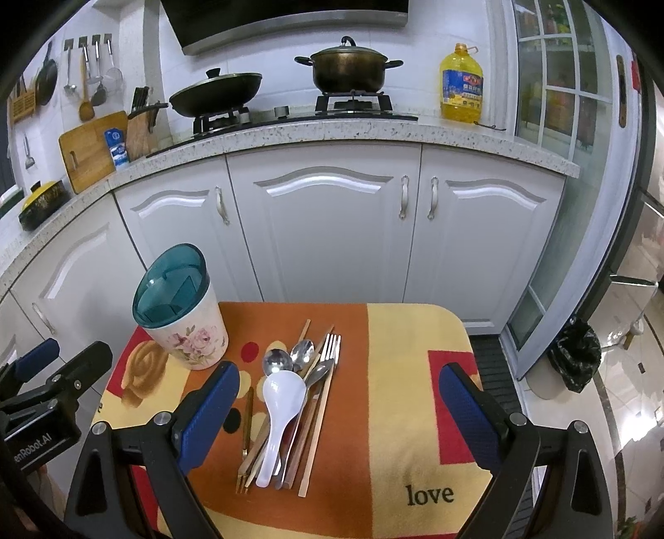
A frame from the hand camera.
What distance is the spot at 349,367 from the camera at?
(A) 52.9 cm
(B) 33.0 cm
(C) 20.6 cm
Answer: B
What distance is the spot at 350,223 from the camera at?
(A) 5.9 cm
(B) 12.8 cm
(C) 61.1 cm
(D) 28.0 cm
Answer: C
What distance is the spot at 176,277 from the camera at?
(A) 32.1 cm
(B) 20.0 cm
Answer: A
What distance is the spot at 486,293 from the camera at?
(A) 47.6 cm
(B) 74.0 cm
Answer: B
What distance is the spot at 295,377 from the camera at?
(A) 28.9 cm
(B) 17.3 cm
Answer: A
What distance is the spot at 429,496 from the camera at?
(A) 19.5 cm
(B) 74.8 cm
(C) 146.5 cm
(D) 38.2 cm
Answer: A
